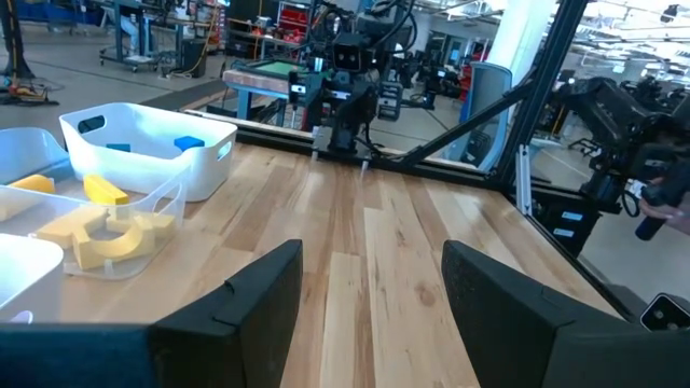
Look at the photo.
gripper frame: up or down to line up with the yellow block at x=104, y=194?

down

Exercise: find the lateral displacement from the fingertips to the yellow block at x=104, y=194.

left 27 cm

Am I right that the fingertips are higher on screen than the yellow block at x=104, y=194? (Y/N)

N

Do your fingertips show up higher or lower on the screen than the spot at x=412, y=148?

lower

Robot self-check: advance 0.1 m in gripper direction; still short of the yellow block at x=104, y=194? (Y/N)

Y

